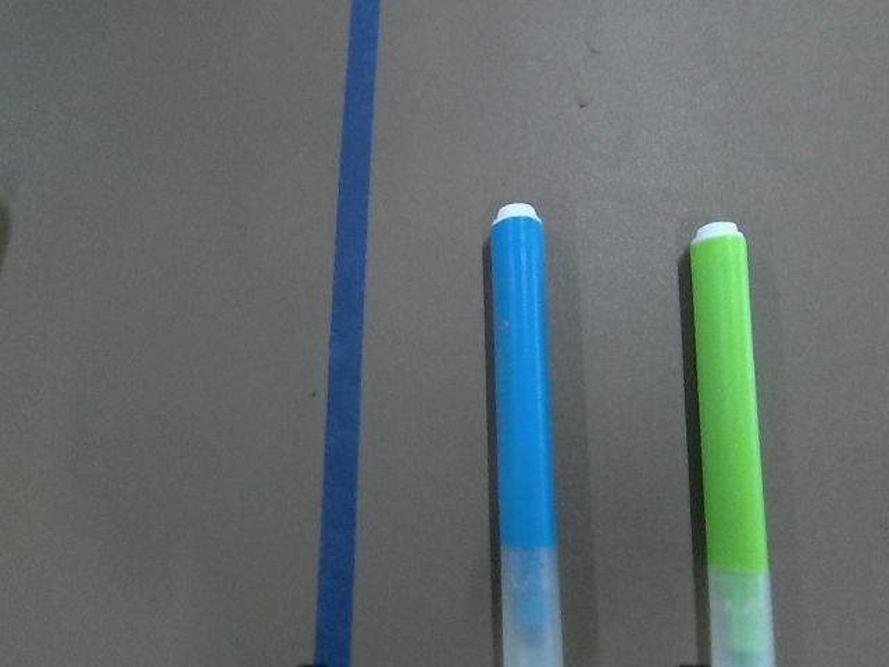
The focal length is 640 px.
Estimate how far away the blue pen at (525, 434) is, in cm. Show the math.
Real size ≈ 1.4 cm
Edge pixels: (498, 436), (550, 434)
Size in pixels = √((550 - 498)² + (436 - 434)²) = 52 px
Distance from the camera = focal length · real size / size in pixels = 640 · 1.4 / 52 = 17.2 cm
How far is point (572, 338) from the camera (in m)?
0.194
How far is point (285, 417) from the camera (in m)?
0.190
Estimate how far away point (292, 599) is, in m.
0.178
